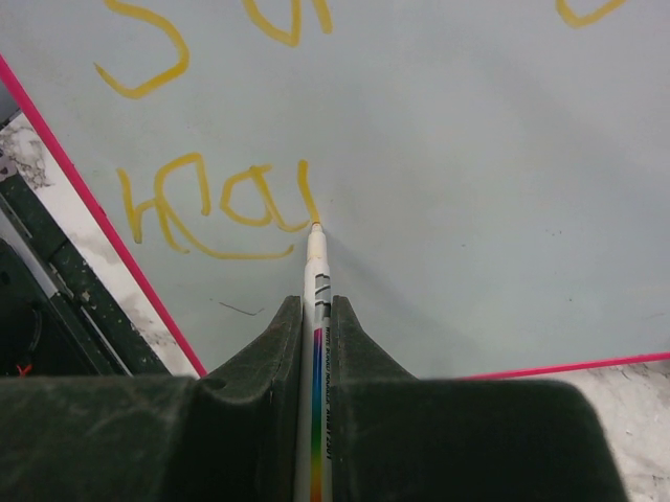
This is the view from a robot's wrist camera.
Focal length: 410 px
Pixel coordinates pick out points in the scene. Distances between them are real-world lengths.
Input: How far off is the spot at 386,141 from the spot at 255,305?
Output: 0.107 m.
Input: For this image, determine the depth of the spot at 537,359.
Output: 0.236 m.
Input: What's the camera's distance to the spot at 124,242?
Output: 0.189 m.
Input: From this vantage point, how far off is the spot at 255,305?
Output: 0.212 m.
